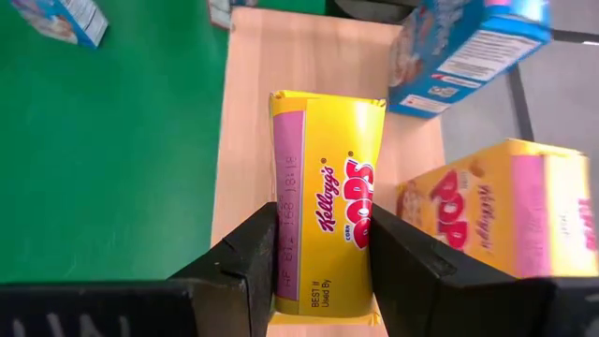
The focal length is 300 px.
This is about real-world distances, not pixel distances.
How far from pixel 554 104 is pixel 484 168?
1.83m

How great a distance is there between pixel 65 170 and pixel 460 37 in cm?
42.3

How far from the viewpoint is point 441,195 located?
189 millimetres

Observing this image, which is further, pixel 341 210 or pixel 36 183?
pixel 36 183

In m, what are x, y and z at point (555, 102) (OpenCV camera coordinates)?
(1.295, -0.327, 1.514)

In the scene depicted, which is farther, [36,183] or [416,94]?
[36,183]

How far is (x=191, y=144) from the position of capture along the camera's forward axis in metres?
0.39

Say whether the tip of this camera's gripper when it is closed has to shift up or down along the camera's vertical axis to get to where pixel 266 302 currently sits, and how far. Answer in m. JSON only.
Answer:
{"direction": "down", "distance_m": 0.018}

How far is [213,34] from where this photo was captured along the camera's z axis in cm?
43.5

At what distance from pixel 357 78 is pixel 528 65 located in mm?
1762

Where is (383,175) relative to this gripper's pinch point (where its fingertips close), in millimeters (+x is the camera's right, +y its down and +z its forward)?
(62, -12, 149)

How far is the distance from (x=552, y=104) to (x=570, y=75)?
23.0cm

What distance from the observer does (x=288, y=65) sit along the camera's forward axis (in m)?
0.27

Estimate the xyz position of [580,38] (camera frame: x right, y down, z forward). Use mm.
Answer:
(1547, -703, 1652)

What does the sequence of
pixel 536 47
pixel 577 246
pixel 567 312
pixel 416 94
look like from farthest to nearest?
pixel 416 94 > pixel 536 47 > pixel 577 246 > pixel 567 312

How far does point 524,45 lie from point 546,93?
1783mm

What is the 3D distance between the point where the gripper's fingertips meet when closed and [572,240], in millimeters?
108

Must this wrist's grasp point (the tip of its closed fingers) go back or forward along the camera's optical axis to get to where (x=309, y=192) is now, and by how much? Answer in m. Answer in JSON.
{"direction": "back", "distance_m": 0.021}

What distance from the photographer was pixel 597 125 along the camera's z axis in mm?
1510

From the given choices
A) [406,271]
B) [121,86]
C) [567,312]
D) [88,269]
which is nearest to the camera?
[567,312]

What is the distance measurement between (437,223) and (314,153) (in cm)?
13.4

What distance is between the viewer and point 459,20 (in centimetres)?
18.4

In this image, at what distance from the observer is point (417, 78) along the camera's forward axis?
225mm

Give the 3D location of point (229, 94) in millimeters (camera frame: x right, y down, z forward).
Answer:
(-58, -62, 258)

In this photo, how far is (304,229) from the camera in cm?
8.8

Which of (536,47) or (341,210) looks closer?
(341,210)

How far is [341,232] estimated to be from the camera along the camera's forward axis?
0.287 ft
